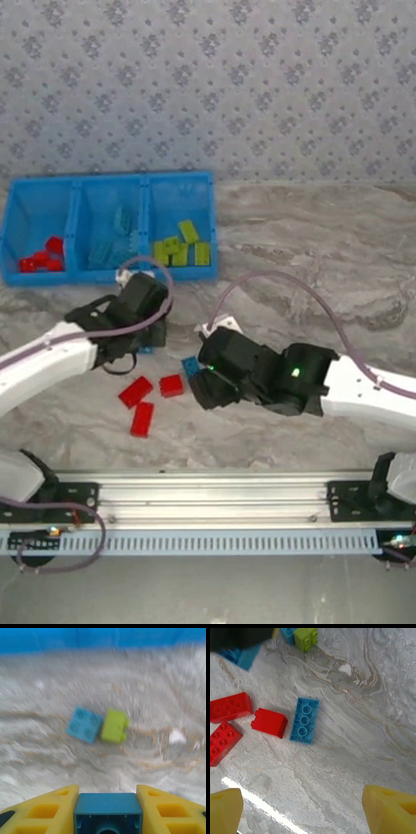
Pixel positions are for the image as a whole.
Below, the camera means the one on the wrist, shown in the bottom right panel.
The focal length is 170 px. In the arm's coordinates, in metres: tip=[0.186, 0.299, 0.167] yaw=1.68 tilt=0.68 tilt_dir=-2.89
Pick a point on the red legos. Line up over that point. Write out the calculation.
Red legos: at (228, 707)
Going straight down, the gripper lands at: (314, 779)
Offset right in the image ≈ -0.122 m
Offset up in the image ≈ 0.106 m
Image right, in the arm's axes = (cos(yaw), sin(yaw)) = (cos(1.68), sin(1.68)) = (-0.109, 0.994)
Image up, in the arm's axes = (-sin(yaw), cos(yaw)) = (-0.994, -0.109)
Move = offset right × image right + offset up × image up = -0.122 × (-0.109, 0.994) + 0.106 × (-0.994, -0.109) = (-0.092, -0.133) m
Goal = tip + move = (0.186, 0.299) + (-0.092, -0.133) = (0.094, 0.166) m
Length of the move = √((-0.092)² + (-0.133)²) = 0.162 m
Lined up before the move (within 0.02 m)? 0.162 ≥ 0.02, so no
